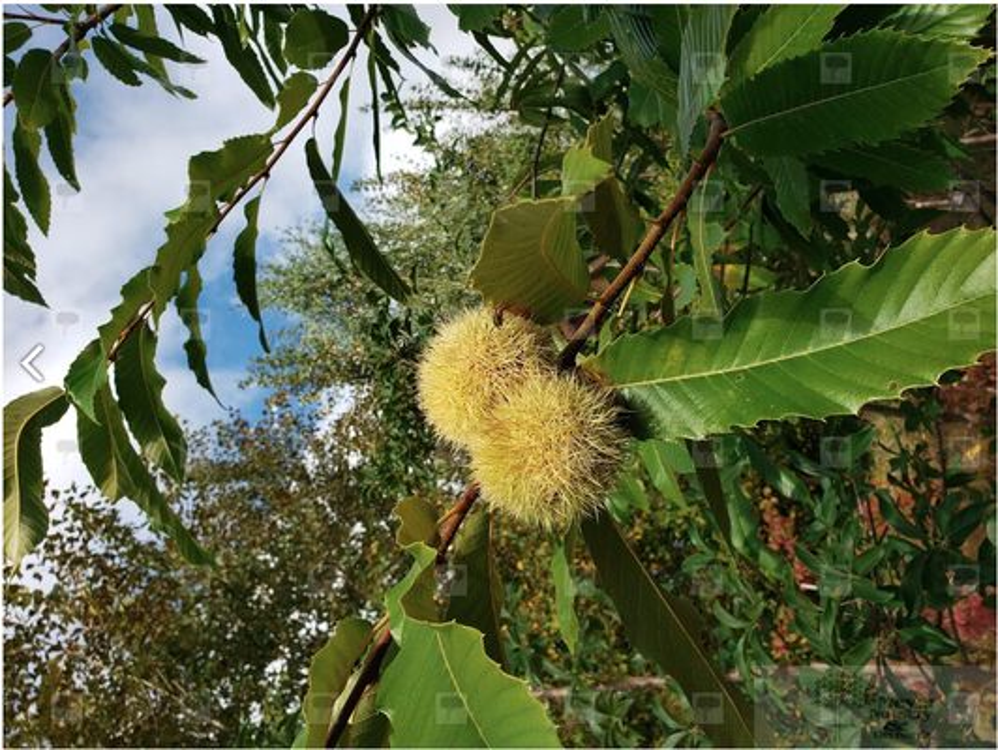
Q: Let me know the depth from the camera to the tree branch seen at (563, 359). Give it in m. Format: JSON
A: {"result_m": 0.728}
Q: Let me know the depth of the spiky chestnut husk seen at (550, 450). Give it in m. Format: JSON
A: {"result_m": 0.717}
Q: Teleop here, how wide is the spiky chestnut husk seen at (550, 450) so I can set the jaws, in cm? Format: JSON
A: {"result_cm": 6.5}
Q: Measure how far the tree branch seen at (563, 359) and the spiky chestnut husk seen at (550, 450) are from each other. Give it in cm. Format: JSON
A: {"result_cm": 4.5}
